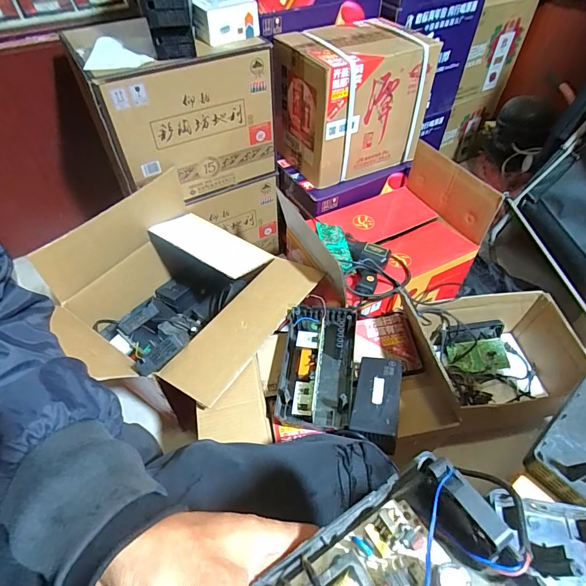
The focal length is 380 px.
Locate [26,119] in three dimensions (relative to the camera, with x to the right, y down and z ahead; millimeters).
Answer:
(-742, -482, 1061)

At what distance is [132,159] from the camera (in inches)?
32.50

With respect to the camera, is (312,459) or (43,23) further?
(43,23)

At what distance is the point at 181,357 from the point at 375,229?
0.579m

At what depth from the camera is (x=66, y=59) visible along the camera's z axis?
0.928 m

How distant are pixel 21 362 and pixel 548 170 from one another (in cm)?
119.4

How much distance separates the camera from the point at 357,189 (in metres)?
1.022

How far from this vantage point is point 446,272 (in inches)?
35.96

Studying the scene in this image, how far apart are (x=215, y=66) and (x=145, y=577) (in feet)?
2.789

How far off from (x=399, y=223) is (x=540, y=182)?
0.404 m

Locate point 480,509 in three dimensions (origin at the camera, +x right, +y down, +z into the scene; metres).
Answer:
(0.101, 0.117, 0.206)

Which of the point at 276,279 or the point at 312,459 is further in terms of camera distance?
the point at 276,279

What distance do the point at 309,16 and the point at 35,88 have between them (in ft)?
2.405

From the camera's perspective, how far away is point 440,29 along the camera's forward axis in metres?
1.092

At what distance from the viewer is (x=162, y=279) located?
99.4 cm

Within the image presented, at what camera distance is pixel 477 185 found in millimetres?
850

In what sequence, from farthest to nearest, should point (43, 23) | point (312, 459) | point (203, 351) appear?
point (43, 23)
point (203, 351)
point (312, 459)

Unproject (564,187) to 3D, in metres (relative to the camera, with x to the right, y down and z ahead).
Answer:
(0.687, -0.268, 0.967)

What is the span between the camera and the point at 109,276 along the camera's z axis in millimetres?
881

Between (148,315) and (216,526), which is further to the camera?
(148,315)

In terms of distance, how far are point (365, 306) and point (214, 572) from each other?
2.242 ft

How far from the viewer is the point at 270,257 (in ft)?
2.944

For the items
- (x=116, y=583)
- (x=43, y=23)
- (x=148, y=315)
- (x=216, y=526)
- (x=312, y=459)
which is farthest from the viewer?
(x=43, y=23)
